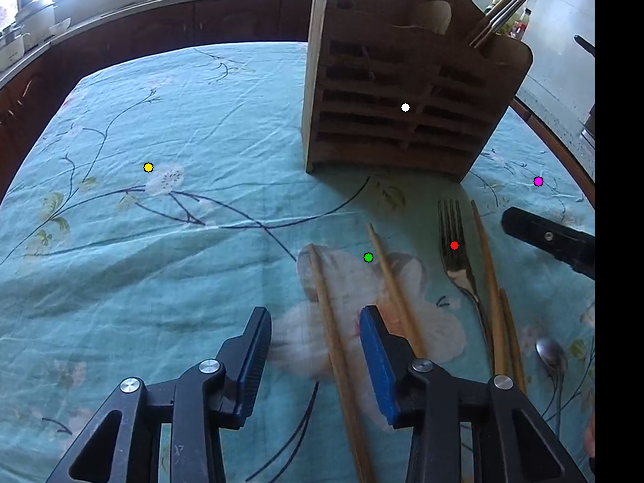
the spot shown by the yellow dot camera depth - 7.5in
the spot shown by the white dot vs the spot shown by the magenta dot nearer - the spot shown by the white dot
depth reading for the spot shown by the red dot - 6.8in
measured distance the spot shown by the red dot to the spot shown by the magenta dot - 8.5in
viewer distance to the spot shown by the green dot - 6.4in
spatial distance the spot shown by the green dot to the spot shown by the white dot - 4.0in
